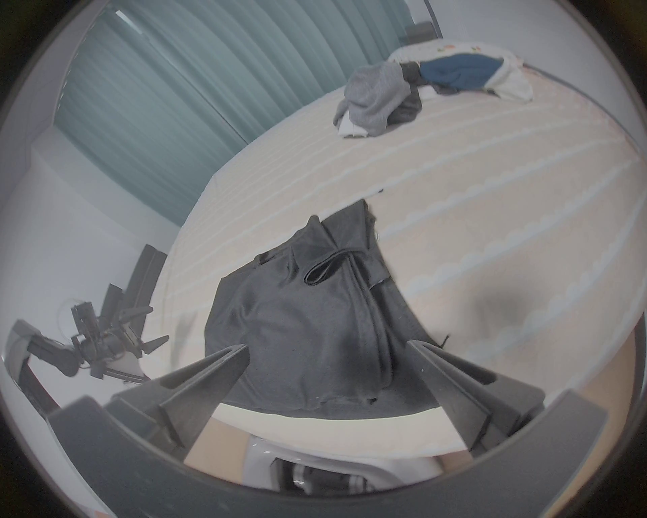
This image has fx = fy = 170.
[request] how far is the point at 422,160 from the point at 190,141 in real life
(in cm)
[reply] 190.3 centimeters.
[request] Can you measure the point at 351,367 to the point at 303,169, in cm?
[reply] 39.7 centimeters.
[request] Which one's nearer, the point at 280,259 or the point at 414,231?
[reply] The point at 414,231.
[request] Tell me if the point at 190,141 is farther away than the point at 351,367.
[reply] Yes.
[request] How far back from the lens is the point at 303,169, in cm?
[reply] 38.2 centimeters.
